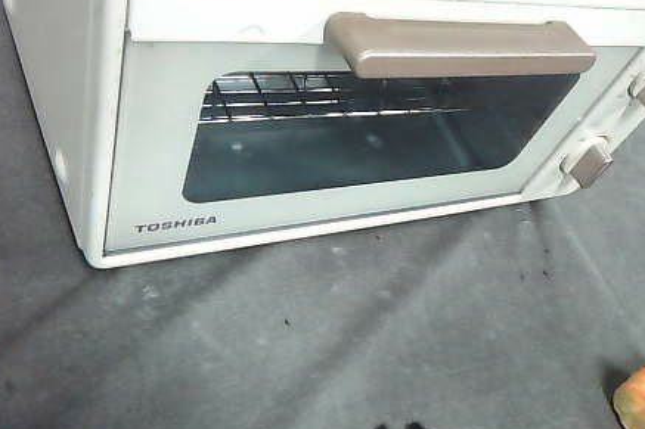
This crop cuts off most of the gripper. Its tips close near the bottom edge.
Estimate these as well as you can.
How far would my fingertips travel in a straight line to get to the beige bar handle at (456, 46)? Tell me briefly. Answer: 19.3 cm, roughly.
